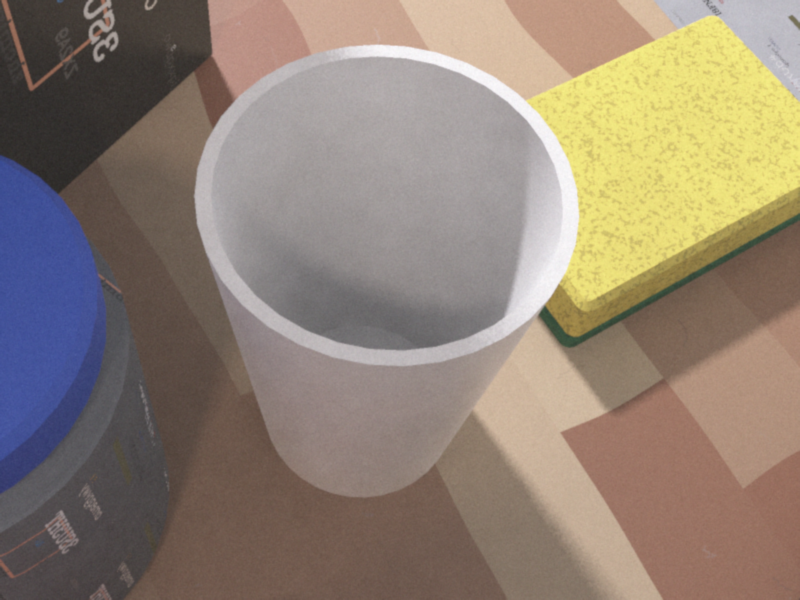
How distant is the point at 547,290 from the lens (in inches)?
8.02

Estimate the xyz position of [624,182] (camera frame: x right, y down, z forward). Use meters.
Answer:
(0.063, -0.033, 0.313)

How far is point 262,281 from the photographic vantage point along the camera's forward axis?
0.260m

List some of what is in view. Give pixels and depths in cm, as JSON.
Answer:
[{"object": "cup", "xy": [380, 251], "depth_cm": 28.0}]

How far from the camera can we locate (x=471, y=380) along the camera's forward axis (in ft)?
0.709

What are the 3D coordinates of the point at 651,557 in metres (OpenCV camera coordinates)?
(0.064, 0.066, 0.287)

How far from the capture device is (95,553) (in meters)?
0.229

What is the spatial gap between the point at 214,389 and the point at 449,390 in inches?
4.05

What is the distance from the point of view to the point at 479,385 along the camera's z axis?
22.6cm

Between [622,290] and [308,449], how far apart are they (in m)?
0.097

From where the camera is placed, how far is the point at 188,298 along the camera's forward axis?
12.25 inches

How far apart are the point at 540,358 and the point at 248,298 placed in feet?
0.435

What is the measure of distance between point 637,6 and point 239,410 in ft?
0.645

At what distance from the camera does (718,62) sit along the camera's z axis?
13.28 inches

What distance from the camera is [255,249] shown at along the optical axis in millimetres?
249

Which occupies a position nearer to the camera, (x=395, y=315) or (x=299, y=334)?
(x=299, y=334)

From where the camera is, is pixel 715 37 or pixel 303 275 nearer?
pixel 303 275

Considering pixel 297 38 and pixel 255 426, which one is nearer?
pixel 255 426
